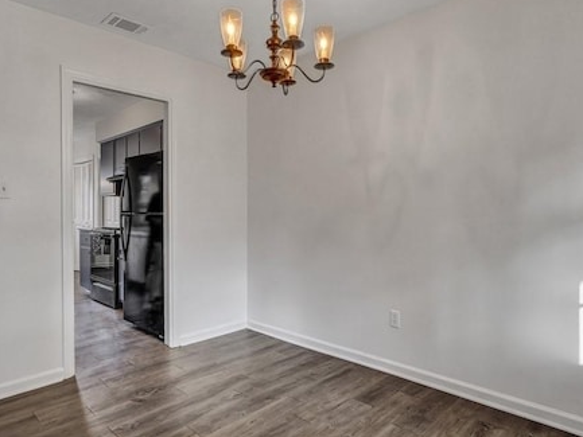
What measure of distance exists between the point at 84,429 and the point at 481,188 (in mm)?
2808

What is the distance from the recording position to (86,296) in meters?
5.62

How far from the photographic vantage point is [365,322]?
3213mm

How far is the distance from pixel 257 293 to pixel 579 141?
293 cm

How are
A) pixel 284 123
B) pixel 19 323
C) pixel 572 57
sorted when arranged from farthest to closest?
pixel 284 123, pixel 19 323, pixel 572 57

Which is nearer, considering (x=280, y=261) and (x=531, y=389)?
(x=531, y=389)

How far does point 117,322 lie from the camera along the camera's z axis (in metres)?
4.35

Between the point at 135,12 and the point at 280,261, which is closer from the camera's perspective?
the point at 135,12

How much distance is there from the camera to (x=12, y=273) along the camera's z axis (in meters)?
2.62

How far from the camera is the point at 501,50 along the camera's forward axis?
8.22ft

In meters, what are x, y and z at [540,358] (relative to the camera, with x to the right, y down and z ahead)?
(1.46, 0.82, 2.40)

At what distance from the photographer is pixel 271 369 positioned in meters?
3.13

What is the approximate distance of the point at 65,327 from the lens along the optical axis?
2.87 meters

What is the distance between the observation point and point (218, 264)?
3.93 m

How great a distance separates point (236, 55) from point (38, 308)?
230 cm

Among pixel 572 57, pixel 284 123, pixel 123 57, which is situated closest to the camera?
pixel 572 57

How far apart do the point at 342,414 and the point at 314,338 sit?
3.71ft

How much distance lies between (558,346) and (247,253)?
273 centimetres

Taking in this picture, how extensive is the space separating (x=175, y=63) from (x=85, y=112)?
2534mm

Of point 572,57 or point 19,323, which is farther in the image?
point 19,323

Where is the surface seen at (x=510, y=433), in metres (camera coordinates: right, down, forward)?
(1.21, 1.20, 2.27)

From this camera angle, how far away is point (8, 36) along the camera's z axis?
101 inches

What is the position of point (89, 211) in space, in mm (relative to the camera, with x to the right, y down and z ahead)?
(-3573, -118, 6793)
